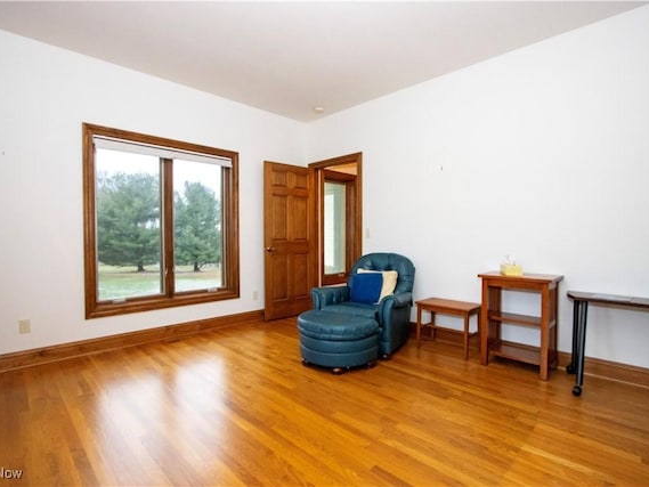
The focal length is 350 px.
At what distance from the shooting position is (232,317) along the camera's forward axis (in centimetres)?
438

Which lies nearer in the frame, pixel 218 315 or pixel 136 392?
pixel 136 392

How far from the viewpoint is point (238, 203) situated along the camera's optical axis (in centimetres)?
445

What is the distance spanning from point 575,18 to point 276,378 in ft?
11.9

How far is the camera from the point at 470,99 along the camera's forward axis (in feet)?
11.4

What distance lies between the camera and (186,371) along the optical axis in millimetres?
2877

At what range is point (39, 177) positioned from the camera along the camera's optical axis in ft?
9.98

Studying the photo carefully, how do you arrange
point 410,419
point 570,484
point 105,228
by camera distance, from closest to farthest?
point 570,484 < point 410,419 < point 105,228

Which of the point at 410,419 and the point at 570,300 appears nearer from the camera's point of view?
the point at 410,419

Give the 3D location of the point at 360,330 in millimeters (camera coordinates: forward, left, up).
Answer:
(2836, -299, -708)

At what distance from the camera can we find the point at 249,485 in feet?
5.11

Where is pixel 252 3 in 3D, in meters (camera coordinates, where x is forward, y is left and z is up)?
(2.51, 0.52, 1.73)

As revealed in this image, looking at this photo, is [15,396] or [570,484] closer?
[570,484]

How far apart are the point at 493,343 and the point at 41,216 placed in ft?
13.8

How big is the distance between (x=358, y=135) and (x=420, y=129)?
90cm

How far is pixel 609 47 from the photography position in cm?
268

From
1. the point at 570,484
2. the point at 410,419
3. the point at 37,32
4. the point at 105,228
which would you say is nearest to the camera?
the point at 570,484

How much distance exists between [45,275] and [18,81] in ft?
5.47

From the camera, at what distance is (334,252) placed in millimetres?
6856

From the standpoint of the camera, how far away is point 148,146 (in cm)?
369

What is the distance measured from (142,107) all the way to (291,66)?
163 centimetres

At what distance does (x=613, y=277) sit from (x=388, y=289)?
180 centimetres

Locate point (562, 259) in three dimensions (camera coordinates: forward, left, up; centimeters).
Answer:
(293, -201, -13)
